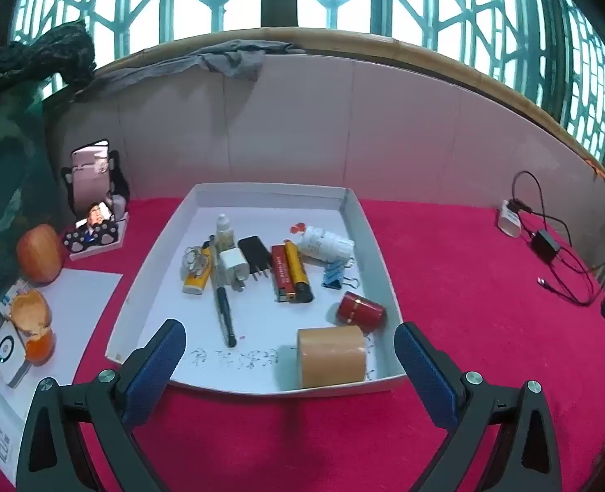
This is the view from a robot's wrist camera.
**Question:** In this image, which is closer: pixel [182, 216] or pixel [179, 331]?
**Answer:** pixel [179, 331]

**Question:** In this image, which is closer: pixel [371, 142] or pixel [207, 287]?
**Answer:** pixel [207, 287]

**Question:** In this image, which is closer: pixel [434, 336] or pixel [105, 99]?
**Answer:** pixel [434, 336]

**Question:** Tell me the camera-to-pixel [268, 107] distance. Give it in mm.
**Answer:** 346 mm

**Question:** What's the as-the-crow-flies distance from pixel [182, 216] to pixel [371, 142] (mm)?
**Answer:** 324 mm

